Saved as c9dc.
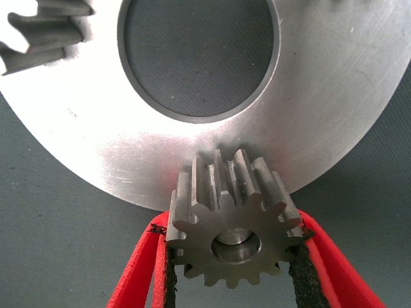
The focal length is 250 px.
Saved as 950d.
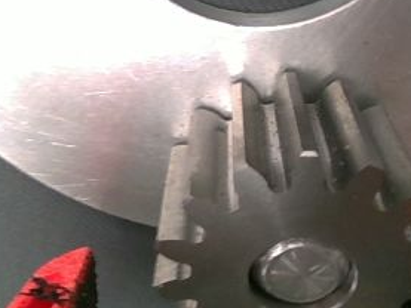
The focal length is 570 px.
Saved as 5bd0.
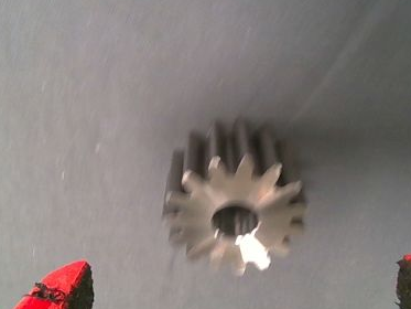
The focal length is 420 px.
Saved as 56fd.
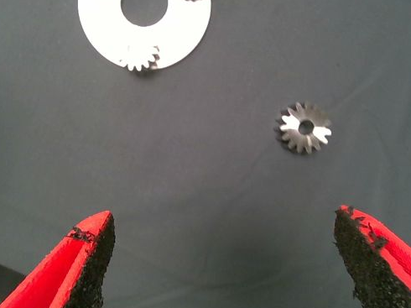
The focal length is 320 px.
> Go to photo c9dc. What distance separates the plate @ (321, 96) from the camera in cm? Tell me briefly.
Somewhere near 8.8 centimetres.
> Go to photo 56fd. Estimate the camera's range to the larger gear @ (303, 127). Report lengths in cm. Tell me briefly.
Roughly 34.3 centimetres.
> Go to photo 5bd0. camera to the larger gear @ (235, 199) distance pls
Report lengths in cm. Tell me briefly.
14.1 centimetres from the camera.
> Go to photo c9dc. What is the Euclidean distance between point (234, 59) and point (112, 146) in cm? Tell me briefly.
Just about 5.7 centimetres.
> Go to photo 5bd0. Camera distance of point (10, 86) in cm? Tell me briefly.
15.2 centimetres.
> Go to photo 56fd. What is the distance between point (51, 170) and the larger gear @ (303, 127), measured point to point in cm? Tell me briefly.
Looks like 27.4 centimetres.
